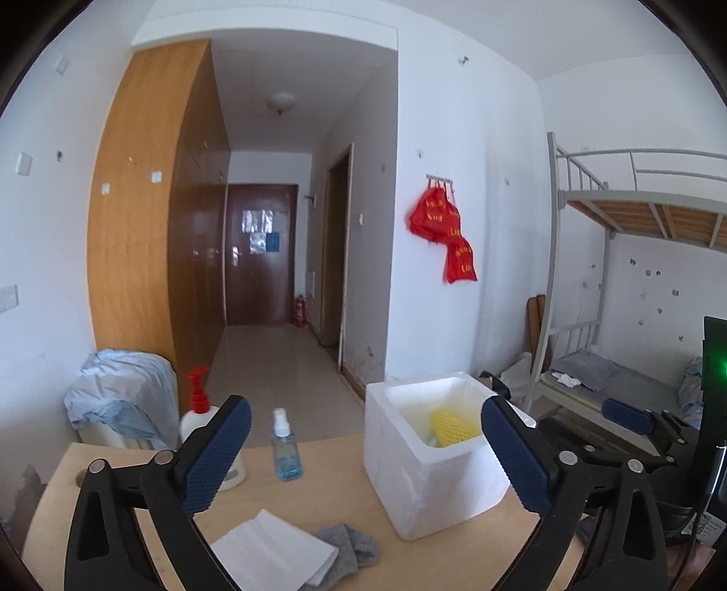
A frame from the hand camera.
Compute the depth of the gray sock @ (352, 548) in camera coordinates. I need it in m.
approximately 0.25 m
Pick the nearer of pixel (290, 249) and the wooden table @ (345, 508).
the wooden table @ (345, 508)
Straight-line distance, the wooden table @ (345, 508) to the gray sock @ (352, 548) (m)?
approximately 0.09 m
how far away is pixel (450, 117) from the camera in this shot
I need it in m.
approximately 1.48 m
